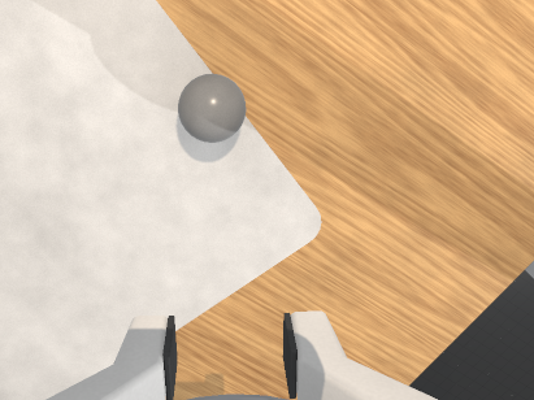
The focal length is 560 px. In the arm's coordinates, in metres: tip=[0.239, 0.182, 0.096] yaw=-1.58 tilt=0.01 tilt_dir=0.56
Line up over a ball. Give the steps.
Ball: at (212, 108)
Spot straight below the gripper: (226, 131)
Offset right in the picture ~ -0.007 m
Offset up in the picture ~ 0.015 m
Picture right, in the arm's axes = (cos(yaw), sin(yaw)) = (cos(-1.58), sin(-1.58)) = (-0.009, -1.000)
Picture up, in the arm's axes = (-sin(yaw), cos(yaw)) = (1.000, -0.009)
Move = offset right * picture right + offset up * picture up = -0.007 * (-0.009, -1.000) + 0.015 * (1.000, -0.009) = (0.015, 0.007) m
New position = tip + move = (0.239, 0.182) + (0.015, 0.007) = (0.254, 0.189) m
Length of the move = sqrt(0.015**2 + 0.007**2) = 0.017 m
Lined up already (within 0.02 m)? 0.017 < 0.02, so yes
